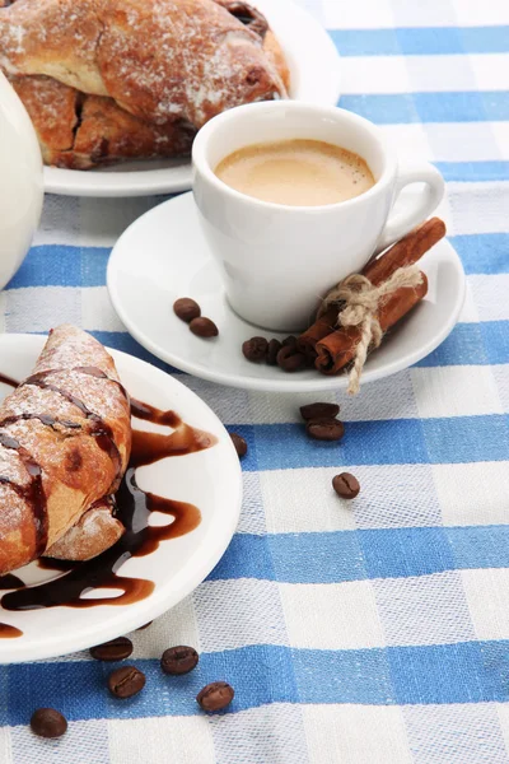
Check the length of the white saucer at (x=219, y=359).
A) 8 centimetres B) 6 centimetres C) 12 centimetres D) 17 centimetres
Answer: C
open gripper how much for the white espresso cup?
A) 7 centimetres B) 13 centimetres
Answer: A
